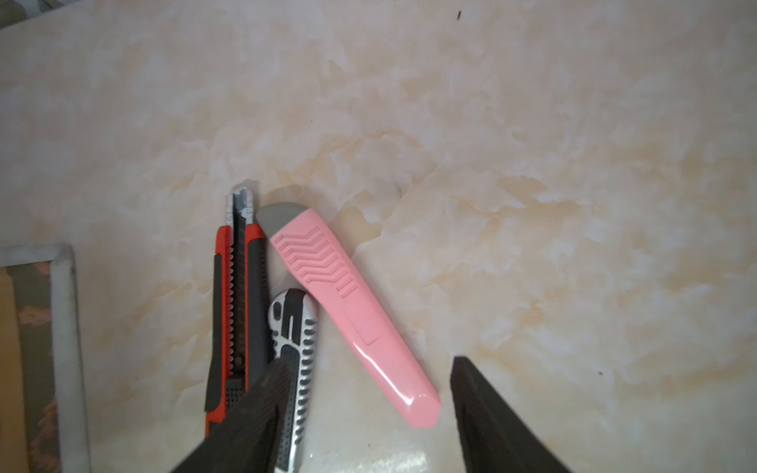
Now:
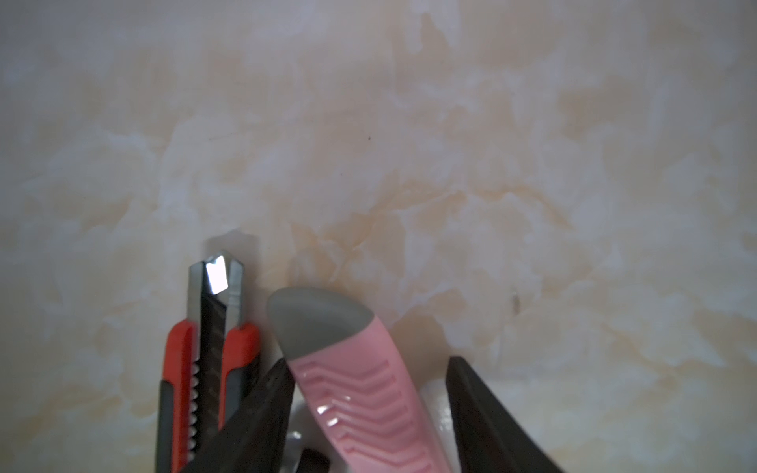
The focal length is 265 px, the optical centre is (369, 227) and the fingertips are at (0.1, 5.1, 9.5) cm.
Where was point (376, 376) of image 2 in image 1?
[314, 235]
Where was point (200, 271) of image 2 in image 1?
[232, 198]
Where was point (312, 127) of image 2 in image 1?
[282, 120]
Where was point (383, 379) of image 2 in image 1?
[318, 236]
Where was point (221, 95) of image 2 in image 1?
[237, 113]
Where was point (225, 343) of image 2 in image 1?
[245, 235]
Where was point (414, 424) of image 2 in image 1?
[339, 258]
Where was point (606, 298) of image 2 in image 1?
[448, 180]
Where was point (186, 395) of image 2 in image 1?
[227, 263]
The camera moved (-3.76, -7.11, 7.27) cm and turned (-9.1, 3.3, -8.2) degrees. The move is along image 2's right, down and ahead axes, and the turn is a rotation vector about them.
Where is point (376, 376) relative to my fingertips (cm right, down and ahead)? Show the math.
Same point in image 1: (314, 235)
Lens distortion: small
Without the rotation = (314, 235) rotated by (9.1, -3.3, 8.2) degrees = (300, 183)
Disparity in y = 183 - 376 = -193 px
Pixels from centre = 183 - 227 = -44 px
Depth = (focal length * move down - pixels from centre * move ahead) / disparity = (265 * (-7.11) - (-44) * 7.27) / (-193) = (-1884.15 - (-319.88)) / (-193) = -1564.27 / (-193) = 8.1 cm
Right of the camera ≈ 0.2 cm
Down from the camera ≈ 4.3 cm
Offset = (right, down, depth) - fingertips = (0.2, 4.3, 8.1) - (0.1, 5.1, 9.5) = (0.1, -0.8, -1.4) cm
Between the fingers? maybe
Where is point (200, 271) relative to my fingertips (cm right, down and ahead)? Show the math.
Same point in image 1: (232, 198)
Lens distortion: small
Without the rotation = (232, 198) rotated by (9.1, -3.3, 8.2) degrees = (216, 131)
Disparity in y = 131 - 271 = -140 px
Pixels from centre = 131 - 227 = -96 px
Depth = (focal length * move down - pixels from centre * move ahead) / disparity = (265 * (-7.11) - (-96) * 7.27) / (-140) = (-1884.15 - (-697.92)) / (-140) = -1186.23 / (-140) = 8.5 cm
Right of the camera = (x - centre x) * depth / focal length = (200 - 369) * 8.5 / 265 = -5.4 cm
Down from the camera = (y - centre y) * depth / focal length = (271 - 227) * 8.5 / 265 = 1.4 cm
Offset = (right, down, depth) - fingertips = (-5.4, 1.4, 8.5) - (0.1, 5.1, 9.5) = (-5.5, -3.7, -1.0) cm
Between the fingers? no
